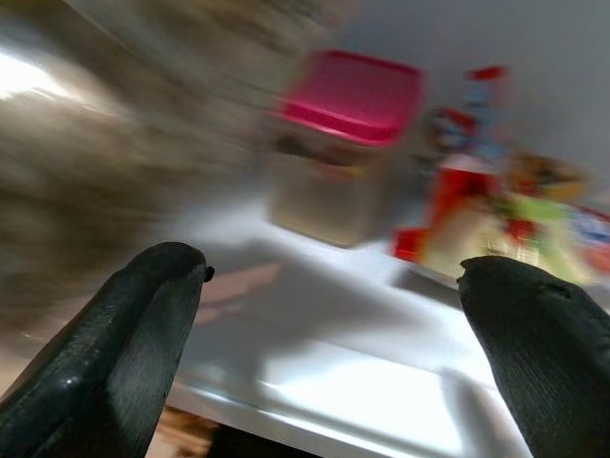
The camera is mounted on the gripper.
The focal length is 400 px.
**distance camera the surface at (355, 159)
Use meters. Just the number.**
0.166

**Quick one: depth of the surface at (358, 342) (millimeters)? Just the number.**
159

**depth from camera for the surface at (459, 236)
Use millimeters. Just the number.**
162

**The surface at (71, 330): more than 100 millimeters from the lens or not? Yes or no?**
No

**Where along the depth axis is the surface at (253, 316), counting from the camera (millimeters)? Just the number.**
162

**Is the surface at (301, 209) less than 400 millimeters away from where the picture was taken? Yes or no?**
Yes

